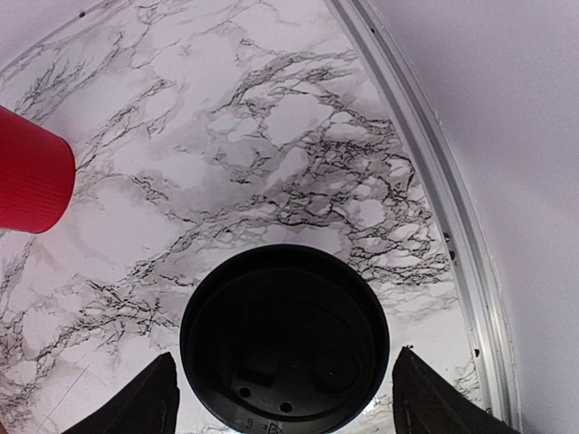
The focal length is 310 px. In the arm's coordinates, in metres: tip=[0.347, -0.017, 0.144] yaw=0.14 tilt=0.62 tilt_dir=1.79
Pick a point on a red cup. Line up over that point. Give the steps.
Red cup: at (37, 160)
Spot straight below the gripper: (286, 362)
Offset right in the image: about -0.213 m
Offset up in the image: about 0.118 m
Image right, in the arm's axes = (cos(yaw), sin(yaw)) = (cos(0.14), sin(0.14)) = (0.990, 0.140)
Image up, in the arm's axes = (-sin(yaw), cos(yaw)) = (-0.140, 0.990)
Move = offset right * image right + offset up * image up = -0.213 * (0.990, 0.140) + 0.118 * (-0.140, 0.990) = (-0.227, 0.087) m
Target = tip + move = (0.347, -0.017) + (-0.227, 0.087) = (0.120, 0.070) m
Distance to move = sqrt((-0.227)^2 + 0.087^2) = 0.243 m
Lined up before moving (within 0.02 m)? 0.243 >= 0.02, so no
